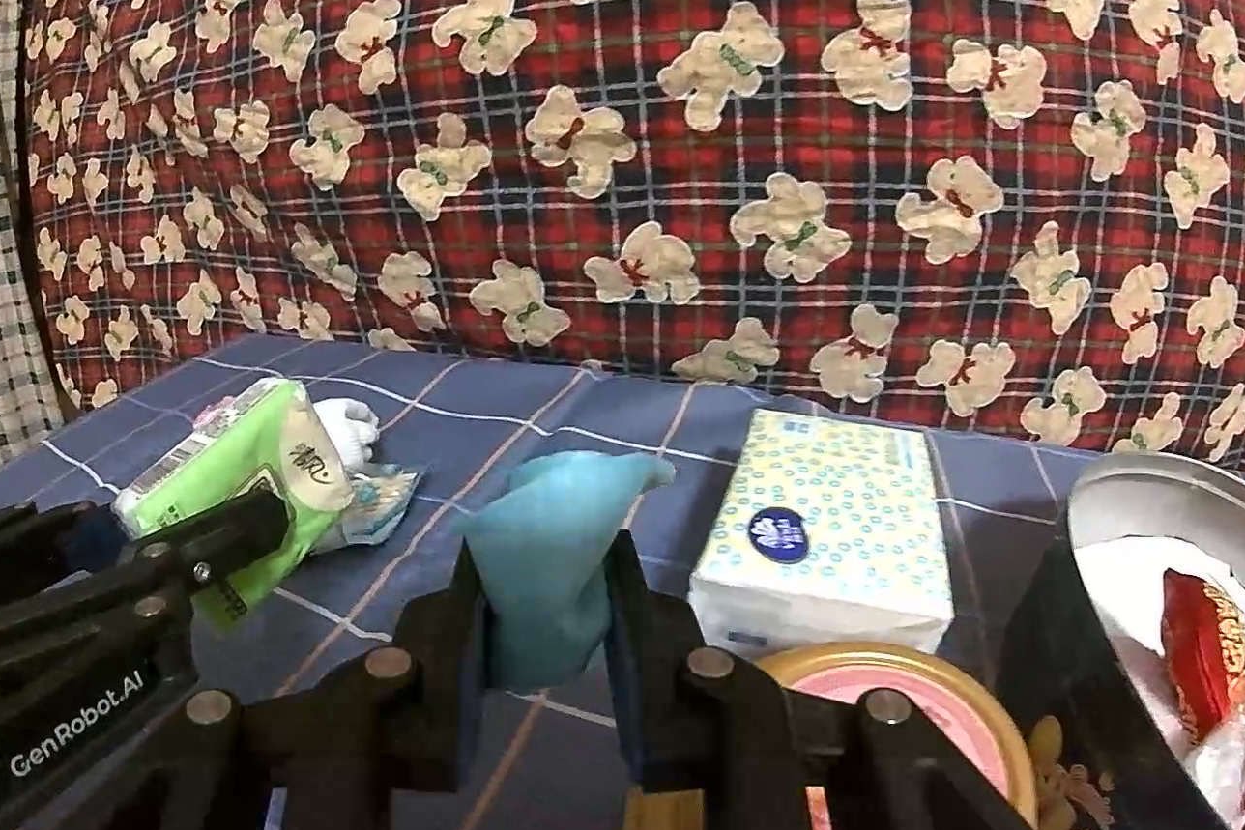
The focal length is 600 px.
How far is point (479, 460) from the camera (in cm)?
33.9
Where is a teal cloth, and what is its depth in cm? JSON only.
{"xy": [555, 550], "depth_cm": 9.4}
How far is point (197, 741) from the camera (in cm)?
5.7
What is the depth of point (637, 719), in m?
0.071
